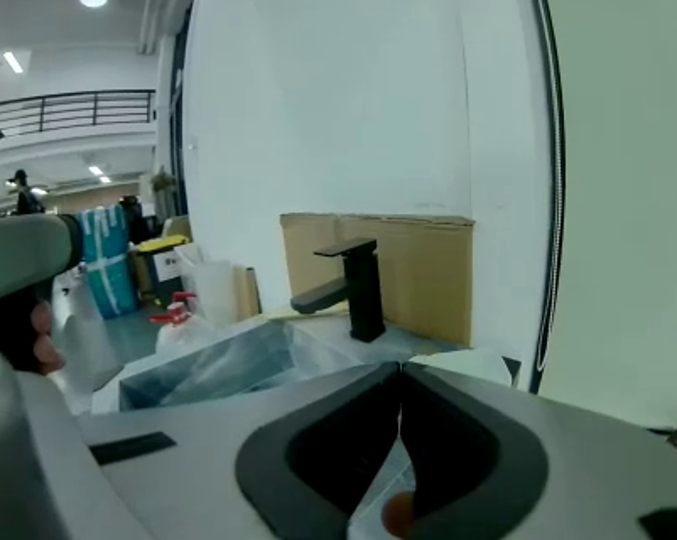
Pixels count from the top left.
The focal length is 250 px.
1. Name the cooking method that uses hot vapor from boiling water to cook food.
Steaming
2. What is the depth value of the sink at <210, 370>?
49.9cm.
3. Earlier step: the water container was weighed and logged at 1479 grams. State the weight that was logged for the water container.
The water container was logged at 1479 grams.
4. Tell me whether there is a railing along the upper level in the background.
Yes, a railing runs along the upper level.
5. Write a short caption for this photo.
A gripper faces a black faucet beside a basin in a bright indoor space.
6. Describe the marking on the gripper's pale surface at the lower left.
A dark, slanted strip
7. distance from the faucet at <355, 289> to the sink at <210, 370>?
34.2cm.
